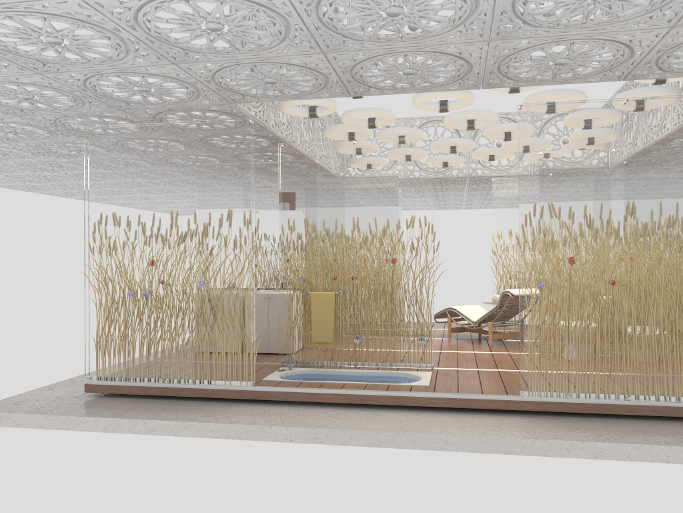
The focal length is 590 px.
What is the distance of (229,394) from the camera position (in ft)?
19.0

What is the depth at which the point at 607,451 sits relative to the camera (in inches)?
176

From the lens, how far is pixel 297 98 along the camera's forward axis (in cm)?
574

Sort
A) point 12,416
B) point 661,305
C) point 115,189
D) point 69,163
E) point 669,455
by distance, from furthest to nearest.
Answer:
1. point 69,163
2. point 115,189
3. point 12,416
4. point 661,305
5. point 669,455

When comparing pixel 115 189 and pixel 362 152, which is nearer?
pixel 115 189

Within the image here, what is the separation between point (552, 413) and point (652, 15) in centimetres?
334

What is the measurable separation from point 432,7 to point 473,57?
39.9 inches

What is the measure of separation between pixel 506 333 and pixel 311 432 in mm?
4419

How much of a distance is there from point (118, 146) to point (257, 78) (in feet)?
6.03

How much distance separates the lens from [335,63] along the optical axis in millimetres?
4704

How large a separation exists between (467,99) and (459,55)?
2.11 metres

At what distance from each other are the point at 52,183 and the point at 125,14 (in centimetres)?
927

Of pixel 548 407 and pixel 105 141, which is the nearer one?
pixel 548 407

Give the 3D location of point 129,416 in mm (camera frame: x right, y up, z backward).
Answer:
(-1904, -1436, -5318)

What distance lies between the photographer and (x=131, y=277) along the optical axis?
5.97 m

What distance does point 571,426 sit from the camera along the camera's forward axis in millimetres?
4917

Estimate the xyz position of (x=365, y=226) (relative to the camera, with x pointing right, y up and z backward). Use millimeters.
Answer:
(272, 348, -6787)

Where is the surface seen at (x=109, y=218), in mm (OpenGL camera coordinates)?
(-2366, 384, -6020)

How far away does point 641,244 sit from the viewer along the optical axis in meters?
5.07

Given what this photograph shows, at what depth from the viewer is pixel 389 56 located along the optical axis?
457 centimetres

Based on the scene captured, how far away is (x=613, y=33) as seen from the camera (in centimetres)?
411

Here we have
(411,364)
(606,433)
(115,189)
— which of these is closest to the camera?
(606,433)
